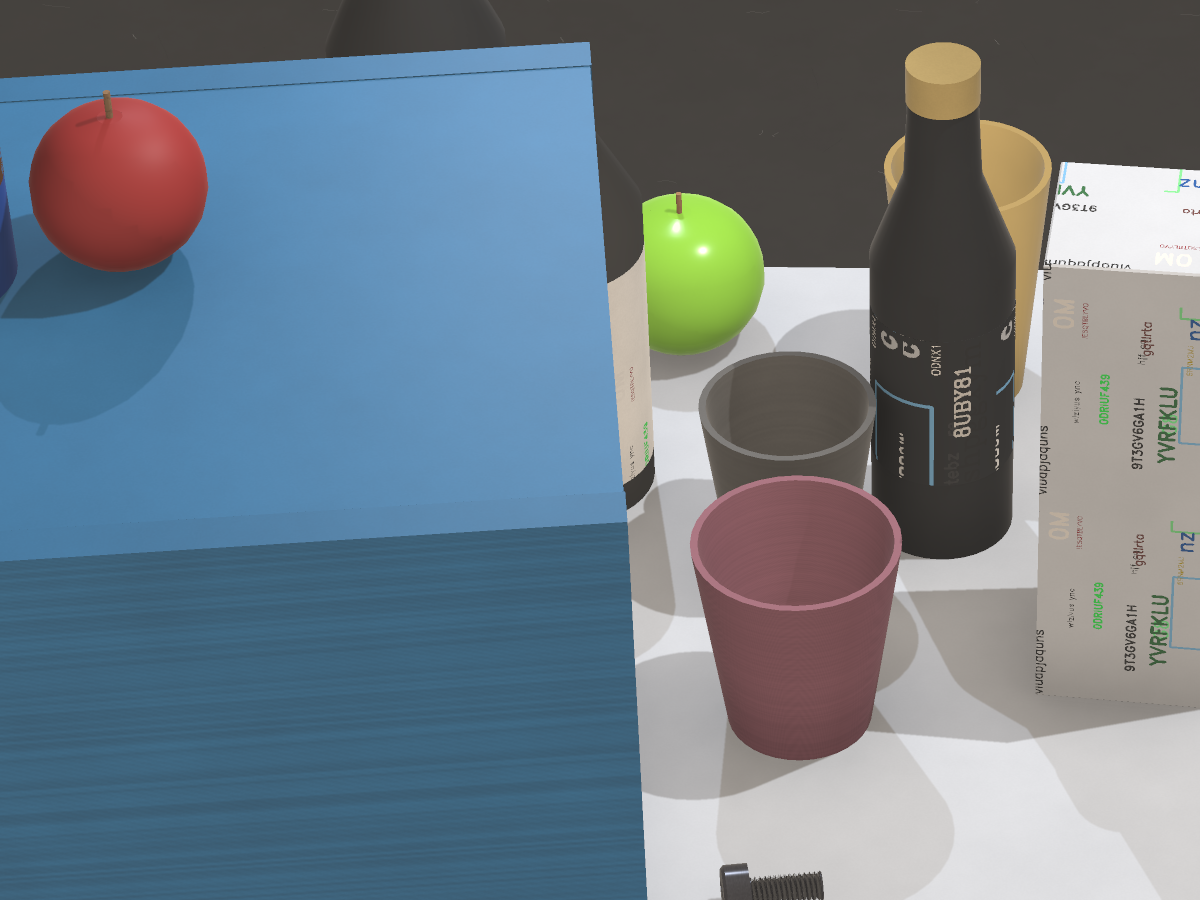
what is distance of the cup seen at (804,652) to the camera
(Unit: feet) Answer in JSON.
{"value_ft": 5.9}

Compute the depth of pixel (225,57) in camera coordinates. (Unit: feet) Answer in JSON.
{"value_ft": 11.4}

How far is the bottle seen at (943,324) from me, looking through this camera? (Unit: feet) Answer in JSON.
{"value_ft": 6.1}

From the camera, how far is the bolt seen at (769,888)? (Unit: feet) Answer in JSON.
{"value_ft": 5.8}

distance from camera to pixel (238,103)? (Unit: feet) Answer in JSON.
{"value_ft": 5.5}

